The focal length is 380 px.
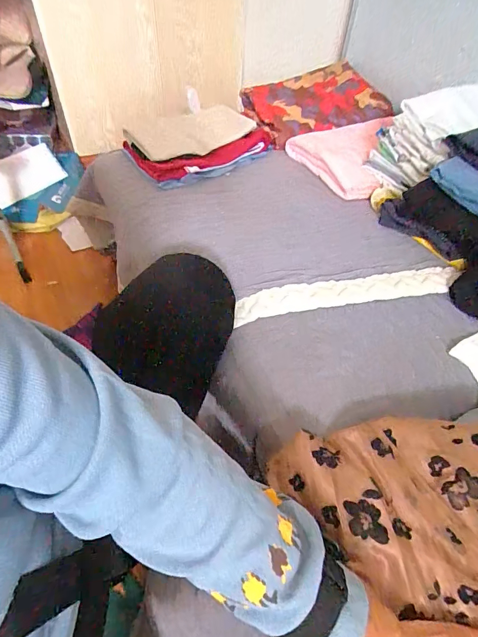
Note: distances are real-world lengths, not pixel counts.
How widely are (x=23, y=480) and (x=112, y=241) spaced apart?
0.990 metres

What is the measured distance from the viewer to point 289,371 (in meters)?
0.495

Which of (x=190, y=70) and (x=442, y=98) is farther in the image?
(x=190, y=70)

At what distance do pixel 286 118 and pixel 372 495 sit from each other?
0.826m

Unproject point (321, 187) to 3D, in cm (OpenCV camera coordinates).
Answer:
(16.1, -25.7, 74.8)

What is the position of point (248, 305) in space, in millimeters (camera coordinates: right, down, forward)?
(14, -20, 573)

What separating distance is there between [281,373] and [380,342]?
140 millimetres

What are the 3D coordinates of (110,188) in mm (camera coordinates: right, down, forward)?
(-322, -327, 959)

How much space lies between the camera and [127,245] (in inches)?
42.89

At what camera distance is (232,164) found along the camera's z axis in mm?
821

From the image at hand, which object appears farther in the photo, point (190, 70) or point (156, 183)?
point (190, 70)

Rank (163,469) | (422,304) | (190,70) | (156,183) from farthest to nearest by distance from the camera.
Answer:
(190,70)
(156,183)
(422,304)
(163,469)

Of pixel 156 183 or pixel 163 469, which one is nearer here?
pixel 163 469

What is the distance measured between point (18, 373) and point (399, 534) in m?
0.336

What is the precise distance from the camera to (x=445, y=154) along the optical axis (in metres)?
0.641

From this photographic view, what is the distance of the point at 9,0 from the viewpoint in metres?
1.570

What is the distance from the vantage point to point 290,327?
1.740 feet

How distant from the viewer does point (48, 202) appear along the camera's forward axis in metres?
1.434

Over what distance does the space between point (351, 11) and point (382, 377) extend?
1011 mm

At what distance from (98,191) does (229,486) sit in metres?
0.923

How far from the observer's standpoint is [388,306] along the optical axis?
0.562 metres

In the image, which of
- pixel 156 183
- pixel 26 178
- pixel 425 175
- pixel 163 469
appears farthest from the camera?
pixel 26 178

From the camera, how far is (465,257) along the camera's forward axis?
2.011ft
